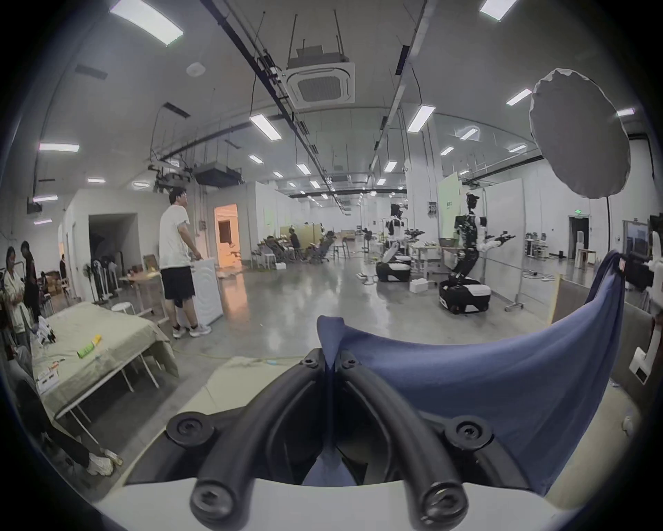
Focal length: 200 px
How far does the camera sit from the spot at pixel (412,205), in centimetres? 566.3
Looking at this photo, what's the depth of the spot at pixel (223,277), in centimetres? 515.4
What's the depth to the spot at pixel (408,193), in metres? 5.803
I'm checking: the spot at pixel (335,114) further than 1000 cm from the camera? no
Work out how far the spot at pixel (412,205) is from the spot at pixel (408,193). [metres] 0.471
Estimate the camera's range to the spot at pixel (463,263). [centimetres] 222.0
